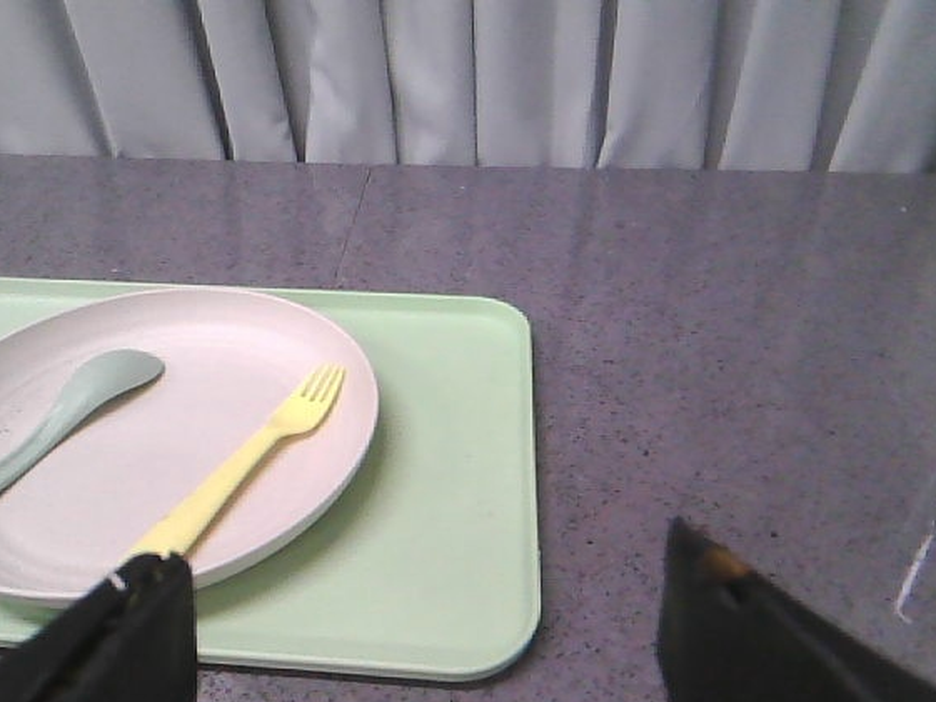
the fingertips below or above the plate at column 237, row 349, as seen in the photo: Below.
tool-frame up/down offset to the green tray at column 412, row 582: Down 5 in.
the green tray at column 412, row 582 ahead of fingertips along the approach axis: 8 in.
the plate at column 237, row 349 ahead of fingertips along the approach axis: 14 in.
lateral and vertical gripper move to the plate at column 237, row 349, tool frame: Left 4 in / down 3 in.
